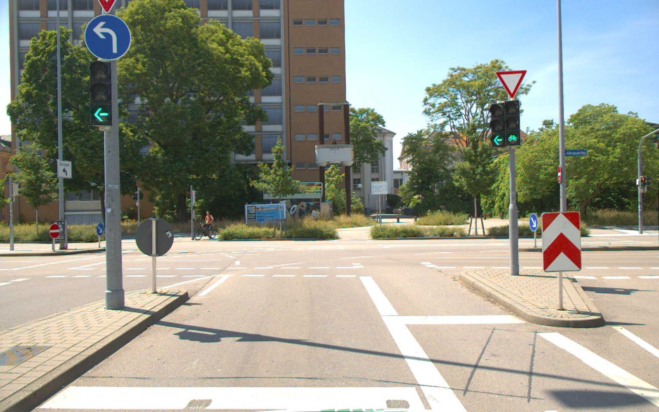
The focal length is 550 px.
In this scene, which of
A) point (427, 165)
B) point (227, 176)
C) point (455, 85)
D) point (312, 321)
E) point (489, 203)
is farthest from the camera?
point (427, 165)

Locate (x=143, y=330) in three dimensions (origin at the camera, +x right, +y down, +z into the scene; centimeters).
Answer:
(-226, 144, 656)

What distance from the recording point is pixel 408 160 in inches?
2839

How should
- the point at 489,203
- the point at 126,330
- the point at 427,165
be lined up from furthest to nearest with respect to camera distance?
the point at 427,165 > the point at 489,203 > the point at 126,330

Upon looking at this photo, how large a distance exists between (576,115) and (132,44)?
124 feet

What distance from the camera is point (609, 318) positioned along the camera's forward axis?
24.2ft

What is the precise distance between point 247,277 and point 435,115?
55581 millimetres

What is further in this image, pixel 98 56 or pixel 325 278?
pixel 325 278

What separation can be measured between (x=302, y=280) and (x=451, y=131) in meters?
57.6

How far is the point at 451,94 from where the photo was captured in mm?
66133

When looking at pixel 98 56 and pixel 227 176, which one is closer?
pixel 98 56

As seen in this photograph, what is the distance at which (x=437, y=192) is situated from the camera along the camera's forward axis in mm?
65991

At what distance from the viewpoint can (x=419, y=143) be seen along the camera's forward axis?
72673mm

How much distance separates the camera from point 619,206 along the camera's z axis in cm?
4690

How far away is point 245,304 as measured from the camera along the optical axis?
8461 mm

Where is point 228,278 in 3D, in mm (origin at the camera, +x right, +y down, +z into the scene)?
(-2242, 1519, 11669)

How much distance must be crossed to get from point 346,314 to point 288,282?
11.2ft

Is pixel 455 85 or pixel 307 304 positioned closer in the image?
pixel 307 304

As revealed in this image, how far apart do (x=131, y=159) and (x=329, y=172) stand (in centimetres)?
2326

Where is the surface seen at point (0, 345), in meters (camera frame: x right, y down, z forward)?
(-3.31, 1.35, 5.49)

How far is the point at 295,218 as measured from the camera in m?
44.6

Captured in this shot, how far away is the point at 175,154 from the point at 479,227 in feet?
83.0

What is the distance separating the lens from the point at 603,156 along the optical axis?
115 ft
